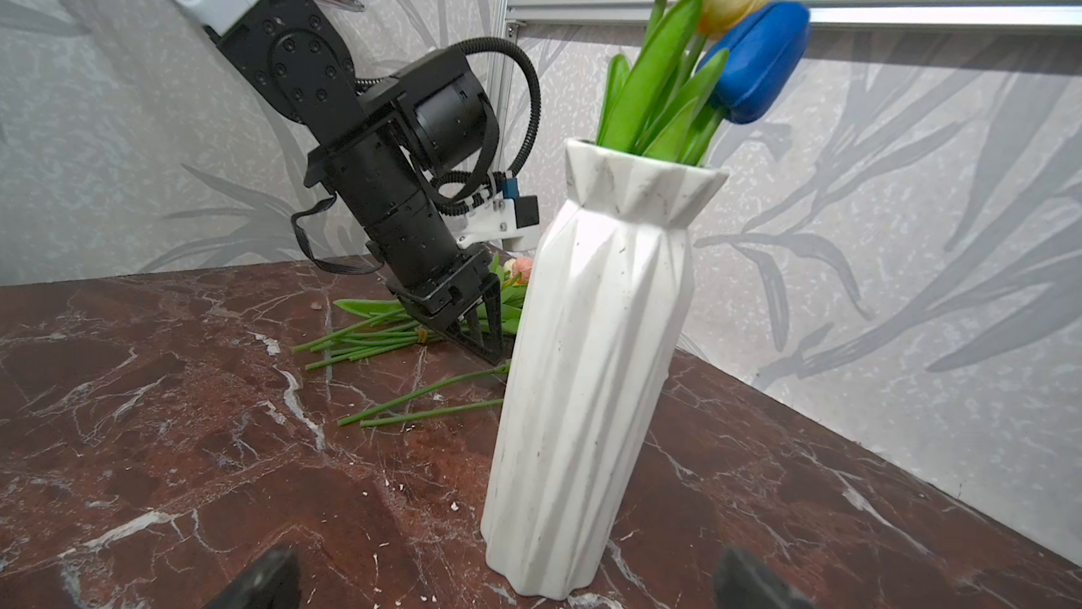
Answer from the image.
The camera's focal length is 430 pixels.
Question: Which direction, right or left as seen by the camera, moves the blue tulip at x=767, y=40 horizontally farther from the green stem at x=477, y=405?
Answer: right

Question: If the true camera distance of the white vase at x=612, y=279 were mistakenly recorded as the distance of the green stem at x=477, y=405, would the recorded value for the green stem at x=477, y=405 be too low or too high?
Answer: too low

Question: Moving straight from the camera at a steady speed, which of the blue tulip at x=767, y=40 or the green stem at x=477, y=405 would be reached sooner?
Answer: the blue tulip

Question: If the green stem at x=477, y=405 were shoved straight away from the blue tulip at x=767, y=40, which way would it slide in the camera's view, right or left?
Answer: left

